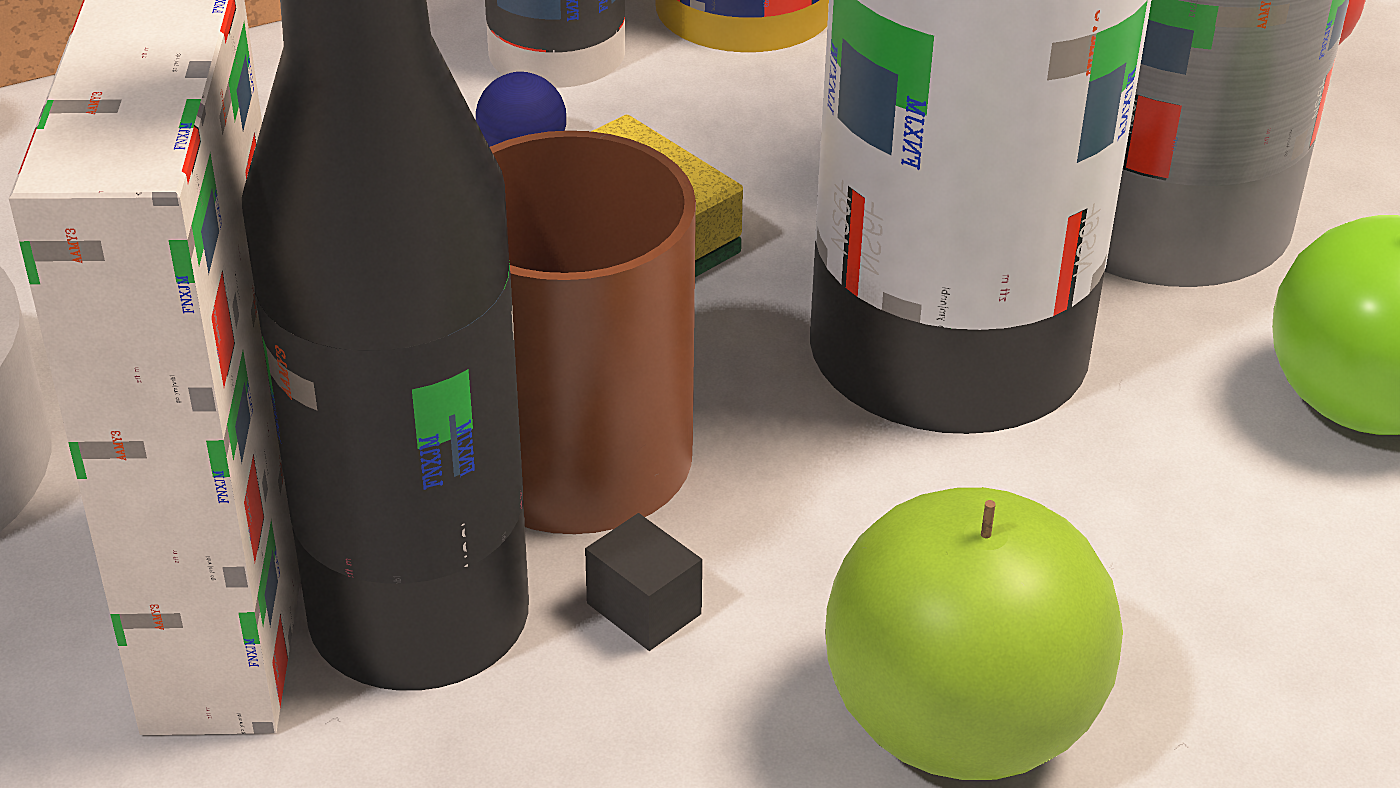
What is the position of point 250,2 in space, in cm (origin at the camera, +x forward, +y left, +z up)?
(79.8, 16.9, 14.7)

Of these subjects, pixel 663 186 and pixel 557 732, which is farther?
pixel 663 186

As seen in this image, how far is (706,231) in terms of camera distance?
68.1 cm

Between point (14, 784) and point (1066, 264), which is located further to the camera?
point (1066, 264)

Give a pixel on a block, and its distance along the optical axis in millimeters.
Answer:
(644, 581), 556 millimeters

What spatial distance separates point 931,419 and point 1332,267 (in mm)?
123

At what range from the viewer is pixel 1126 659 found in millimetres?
565

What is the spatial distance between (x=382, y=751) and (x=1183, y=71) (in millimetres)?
311

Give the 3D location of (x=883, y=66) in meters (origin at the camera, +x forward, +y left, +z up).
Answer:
(0.565, -0.049, 0.087)

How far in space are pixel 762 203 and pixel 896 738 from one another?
0.26 metres

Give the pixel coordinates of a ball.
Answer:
(519, 107)

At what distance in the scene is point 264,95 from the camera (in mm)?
770

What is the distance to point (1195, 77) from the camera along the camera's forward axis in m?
0.64

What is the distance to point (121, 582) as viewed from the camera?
505mm

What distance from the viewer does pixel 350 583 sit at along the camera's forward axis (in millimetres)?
531

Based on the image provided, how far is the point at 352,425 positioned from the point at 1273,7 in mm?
306

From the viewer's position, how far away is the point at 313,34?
44.4 centimetres

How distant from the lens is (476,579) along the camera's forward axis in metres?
0.54
